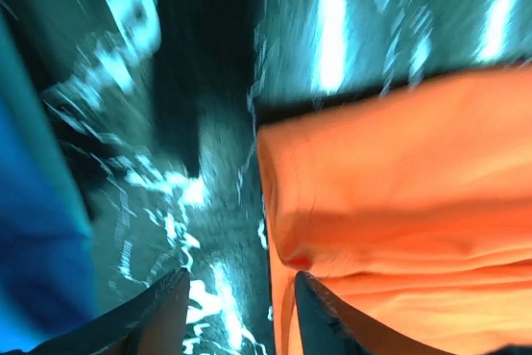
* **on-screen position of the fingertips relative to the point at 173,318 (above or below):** above
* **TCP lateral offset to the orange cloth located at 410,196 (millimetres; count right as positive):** 76
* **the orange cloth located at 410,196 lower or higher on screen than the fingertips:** higher
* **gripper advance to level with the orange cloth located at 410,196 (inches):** 1.6
